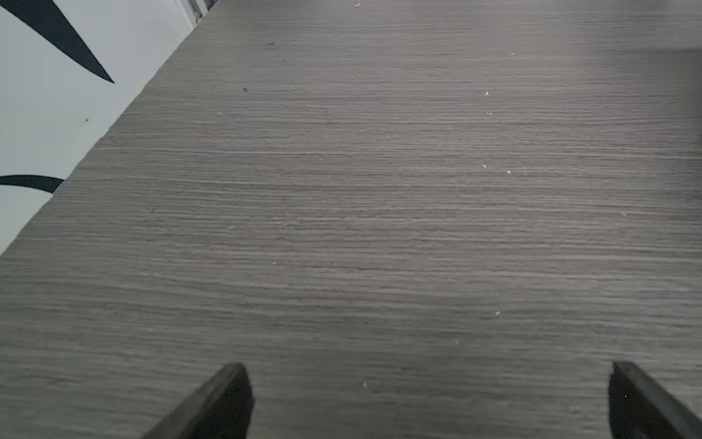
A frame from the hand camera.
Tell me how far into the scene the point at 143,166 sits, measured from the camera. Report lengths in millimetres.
282 mm.

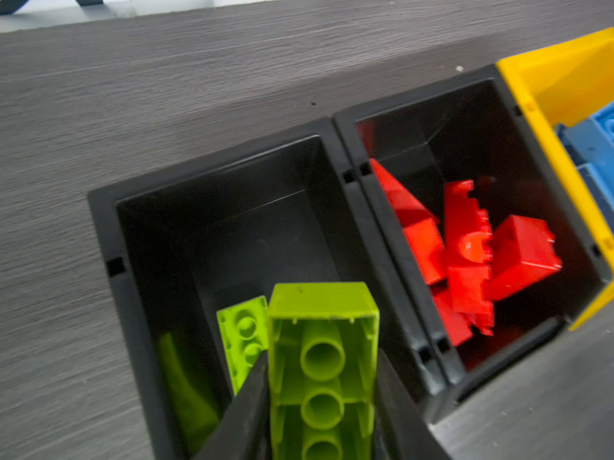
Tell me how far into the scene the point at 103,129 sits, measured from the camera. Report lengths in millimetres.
204 mm.

